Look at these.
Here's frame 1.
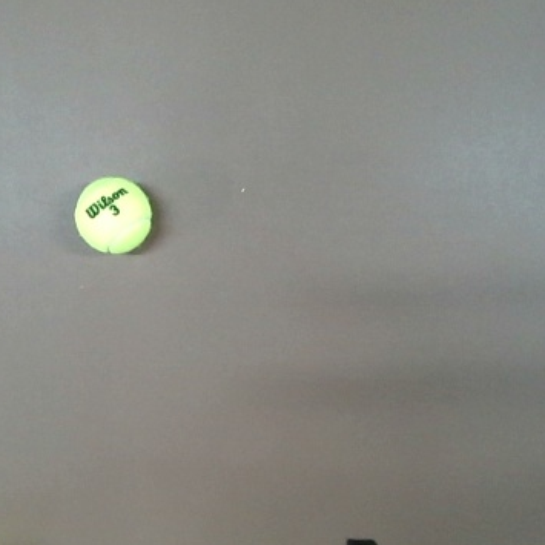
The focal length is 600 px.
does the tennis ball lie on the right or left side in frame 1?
left
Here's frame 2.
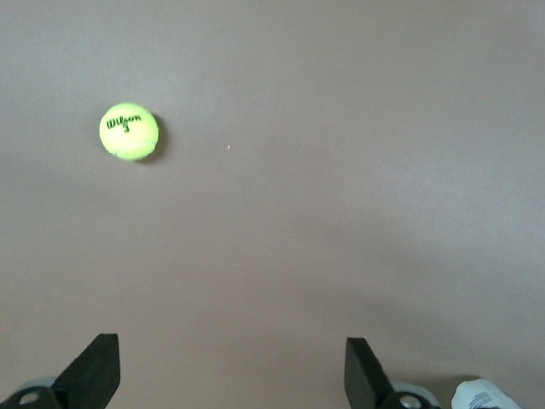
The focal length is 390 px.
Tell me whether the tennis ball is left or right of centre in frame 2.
left
